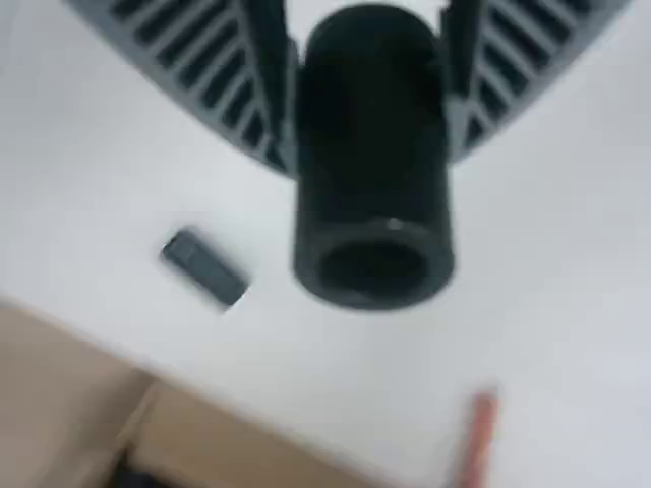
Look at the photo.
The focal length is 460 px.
I'd like the distance from the camera to the spot at pixel [608, 429]. Use cm.
27.4 cm.
Camera distance of the spot at pixel [321, 330]? Use cm.
30.3 cm.
Estimate the camera's range to the spot at pixel [291, 303]. Use cm.
30.7 cm.
Tell me the distance from the viewpoint to the spot at pixel [313, 440]. Use cm.
28.6 cm.
Looking at this photo, what's the depth of the spot at pixel [227, 362]? Use cm.
30.2 cm.
